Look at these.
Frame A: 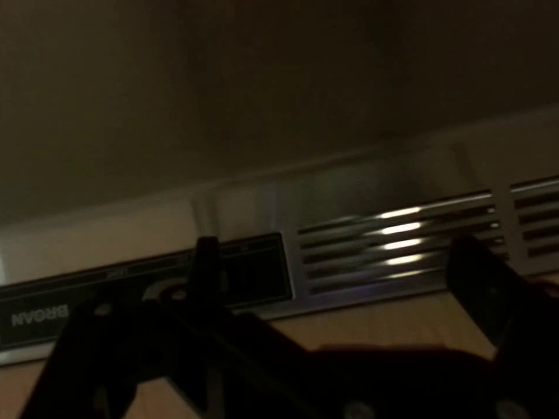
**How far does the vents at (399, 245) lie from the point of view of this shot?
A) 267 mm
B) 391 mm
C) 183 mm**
C

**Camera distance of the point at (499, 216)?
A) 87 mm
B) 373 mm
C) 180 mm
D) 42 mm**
C

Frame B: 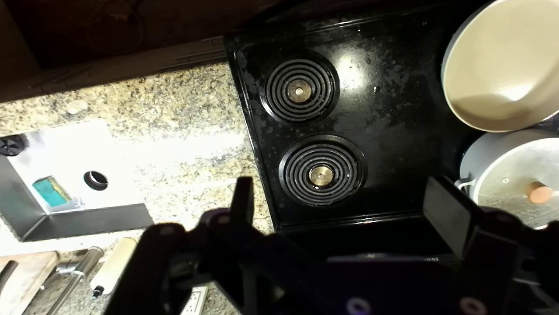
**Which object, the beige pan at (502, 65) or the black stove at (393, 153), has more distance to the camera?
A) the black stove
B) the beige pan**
A

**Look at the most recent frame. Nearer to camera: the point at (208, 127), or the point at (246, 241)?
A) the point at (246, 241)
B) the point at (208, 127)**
A

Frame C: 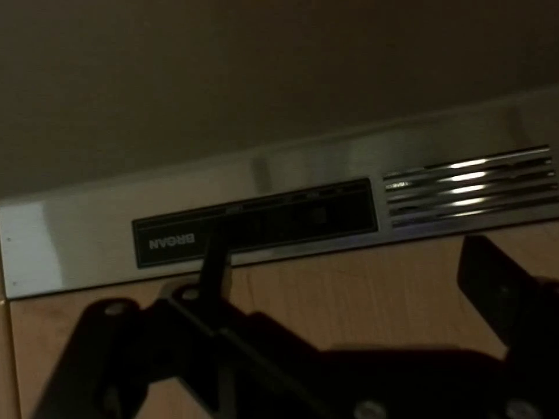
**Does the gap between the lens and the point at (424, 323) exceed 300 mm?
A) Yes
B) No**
B

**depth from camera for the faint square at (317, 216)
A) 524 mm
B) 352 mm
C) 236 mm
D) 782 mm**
C

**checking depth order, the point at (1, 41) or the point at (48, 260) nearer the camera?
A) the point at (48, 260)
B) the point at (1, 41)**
B

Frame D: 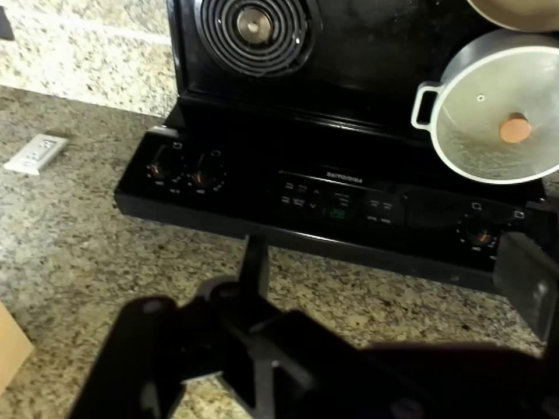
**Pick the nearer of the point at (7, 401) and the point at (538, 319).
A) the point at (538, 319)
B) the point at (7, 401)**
A

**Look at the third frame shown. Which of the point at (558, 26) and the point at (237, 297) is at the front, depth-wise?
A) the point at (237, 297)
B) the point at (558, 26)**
B

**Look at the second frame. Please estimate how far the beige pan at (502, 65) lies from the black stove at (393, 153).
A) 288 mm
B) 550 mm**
A

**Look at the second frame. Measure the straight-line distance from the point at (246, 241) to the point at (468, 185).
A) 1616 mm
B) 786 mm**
B

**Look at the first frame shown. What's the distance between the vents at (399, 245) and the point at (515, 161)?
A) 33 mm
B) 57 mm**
B

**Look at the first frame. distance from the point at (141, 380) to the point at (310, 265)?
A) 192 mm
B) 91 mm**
B

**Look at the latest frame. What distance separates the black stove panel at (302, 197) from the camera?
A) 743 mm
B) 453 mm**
A

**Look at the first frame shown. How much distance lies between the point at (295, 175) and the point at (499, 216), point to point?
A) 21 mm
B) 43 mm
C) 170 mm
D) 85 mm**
D

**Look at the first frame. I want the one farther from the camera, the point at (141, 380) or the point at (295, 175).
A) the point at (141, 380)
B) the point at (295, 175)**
B

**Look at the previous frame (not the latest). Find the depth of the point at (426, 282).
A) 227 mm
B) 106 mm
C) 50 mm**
A

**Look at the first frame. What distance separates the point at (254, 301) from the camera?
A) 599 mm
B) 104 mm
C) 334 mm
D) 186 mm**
D

